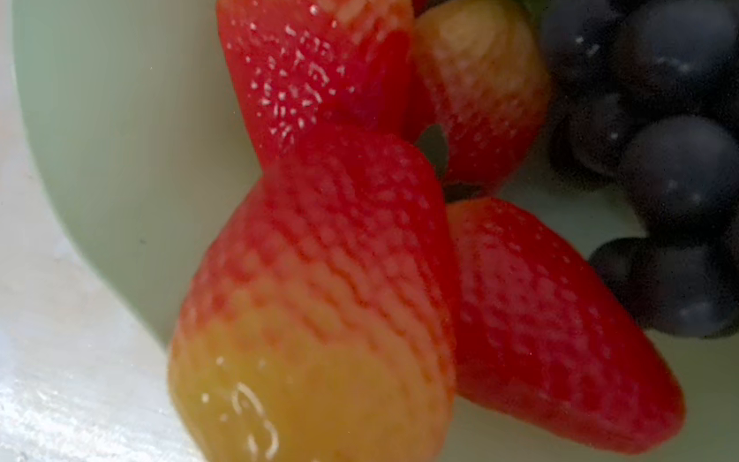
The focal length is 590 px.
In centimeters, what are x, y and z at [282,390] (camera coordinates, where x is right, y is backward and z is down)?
(-1.1, -7.5, 1.9)

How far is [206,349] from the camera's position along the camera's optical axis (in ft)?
0.26

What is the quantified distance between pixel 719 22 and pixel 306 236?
3.05 inches

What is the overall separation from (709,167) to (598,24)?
33mm

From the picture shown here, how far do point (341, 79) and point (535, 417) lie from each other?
6.6 cm

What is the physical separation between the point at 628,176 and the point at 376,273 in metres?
0.06

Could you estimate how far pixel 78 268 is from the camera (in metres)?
0.17

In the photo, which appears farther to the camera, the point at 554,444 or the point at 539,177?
the point at 539,177

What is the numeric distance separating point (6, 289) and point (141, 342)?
4.4 cm

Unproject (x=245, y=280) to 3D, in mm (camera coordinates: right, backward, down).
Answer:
(-18, -81, 6)

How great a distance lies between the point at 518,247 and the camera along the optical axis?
0.11m

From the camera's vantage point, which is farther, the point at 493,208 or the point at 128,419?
the point at 128,419

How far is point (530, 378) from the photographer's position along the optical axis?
0.11 metres

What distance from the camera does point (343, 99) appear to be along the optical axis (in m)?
0.11

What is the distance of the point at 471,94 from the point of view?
0.413 ft

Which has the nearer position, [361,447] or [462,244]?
[361,447]

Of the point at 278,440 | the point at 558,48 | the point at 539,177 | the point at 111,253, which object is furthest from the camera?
the point at 539,177

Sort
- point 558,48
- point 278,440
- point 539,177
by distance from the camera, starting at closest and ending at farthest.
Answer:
point 278,440, point 558,48, point 539,177

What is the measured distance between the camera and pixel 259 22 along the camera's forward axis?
0.362 ft

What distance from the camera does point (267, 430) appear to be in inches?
2.92

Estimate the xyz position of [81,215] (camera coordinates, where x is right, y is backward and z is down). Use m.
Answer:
(-0.055, -0.106, -0.003)

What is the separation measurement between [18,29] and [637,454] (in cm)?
13.6

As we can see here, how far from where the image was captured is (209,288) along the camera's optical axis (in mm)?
83
